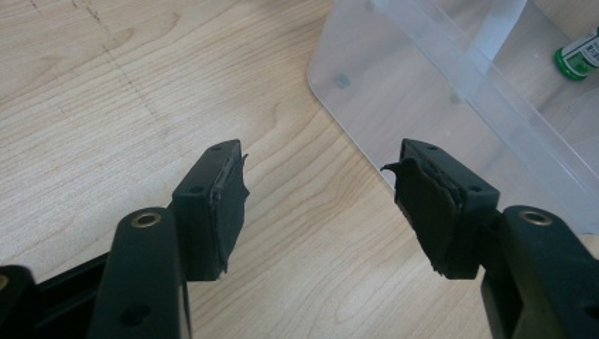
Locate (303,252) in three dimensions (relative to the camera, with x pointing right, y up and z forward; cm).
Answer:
(0.2, -4.9, 18.1)

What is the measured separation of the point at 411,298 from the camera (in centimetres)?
18.8

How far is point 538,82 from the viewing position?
0.293 metres

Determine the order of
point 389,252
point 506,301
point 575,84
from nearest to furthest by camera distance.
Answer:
point 506,301 → point 389,252 → point 575,84

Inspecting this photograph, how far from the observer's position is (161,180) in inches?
6.89

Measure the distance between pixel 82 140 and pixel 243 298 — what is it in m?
0.126

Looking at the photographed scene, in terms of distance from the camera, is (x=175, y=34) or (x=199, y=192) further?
(x=175, y=34)

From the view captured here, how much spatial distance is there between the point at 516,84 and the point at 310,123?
0.214 m

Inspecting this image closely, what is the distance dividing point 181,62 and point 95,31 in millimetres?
57

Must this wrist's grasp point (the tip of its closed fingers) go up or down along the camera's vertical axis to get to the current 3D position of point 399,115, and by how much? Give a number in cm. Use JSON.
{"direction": "up", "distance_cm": 2.6}

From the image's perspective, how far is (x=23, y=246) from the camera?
0.148m

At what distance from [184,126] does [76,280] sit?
0.448 ft

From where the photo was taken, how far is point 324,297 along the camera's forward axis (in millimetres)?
175

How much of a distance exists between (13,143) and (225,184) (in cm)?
15.6

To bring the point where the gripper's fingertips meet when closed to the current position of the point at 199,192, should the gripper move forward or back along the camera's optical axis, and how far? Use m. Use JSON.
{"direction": "back", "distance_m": 0.032}

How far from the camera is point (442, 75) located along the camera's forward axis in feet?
0.429

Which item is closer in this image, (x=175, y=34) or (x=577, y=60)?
(x=175, y=34)

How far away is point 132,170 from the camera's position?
173mm

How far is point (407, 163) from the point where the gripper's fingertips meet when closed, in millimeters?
32

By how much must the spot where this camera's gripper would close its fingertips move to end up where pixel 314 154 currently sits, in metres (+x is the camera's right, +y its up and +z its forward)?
(0.005, 0.005, 0.097)

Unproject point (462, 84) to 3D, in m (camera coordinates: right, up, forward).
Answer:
(0.068, 0.035, 0.126)

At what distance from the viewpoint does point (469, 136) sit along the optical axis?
0.467 ft

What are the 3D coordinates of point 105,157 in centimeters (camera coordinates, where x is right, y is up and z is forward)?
(-10.9, 0.7, 17.1)

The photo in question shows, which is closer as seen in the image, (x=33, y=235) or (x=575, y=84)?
(x=33, y=235)

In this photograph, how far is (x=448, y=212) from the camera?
8.0 centimetres

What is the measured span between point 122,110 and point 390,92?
15.7cm

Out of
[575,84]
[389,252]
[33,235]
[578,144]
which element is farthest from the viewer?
[575,84]
